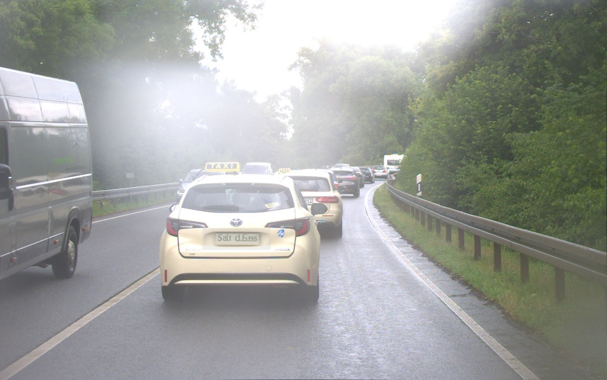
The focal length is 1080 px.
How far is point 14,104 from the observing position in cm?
1235

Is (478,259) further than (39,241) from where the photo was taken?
Yes

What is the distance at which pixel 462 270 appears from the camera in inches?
614

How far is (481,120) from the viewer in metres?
30.2

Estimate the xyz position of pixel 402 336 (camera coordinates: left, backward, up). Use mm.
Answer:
(-889, -9557, -1311)

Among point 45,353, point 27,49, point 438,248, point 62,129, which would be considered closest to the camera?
point 45,353

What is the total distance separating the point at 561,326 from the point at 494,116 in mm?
20209

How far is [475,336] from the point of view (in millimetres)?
9837

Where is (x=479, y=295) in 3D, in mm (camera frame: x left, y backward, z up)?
(-2159, -13139, -1315)

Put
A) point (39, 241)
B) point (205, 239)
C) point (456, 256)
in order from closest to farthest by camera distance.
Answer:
1. point (205, 239)
2. point (39, 241)
3. point (456, 256)

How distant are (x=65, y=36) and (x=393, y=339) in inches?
1119

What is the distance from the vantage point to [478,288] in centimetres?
1377

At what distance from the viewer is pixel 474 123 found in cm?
2851

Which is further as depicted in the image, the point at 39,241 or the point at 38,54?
the point at 38,54

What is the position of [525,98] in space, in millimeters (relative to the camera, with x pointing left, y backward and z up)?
(-5857, -28370, 2270)

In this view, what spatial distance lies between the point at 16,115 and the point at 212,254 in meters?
3.02

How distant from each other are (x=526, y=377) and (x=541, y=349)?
1360 mm

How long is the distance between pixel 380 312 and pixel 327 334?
154cm

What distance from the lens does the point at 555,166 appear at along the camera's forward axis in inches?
767

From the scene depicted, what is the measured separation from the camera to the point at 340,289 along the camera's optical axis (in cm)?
1343

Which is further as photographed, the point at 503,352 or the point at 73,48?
the point at 73,48

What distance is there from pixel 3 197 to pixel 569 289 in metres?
6.85

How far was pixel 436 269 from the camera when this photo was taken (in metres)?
16.1
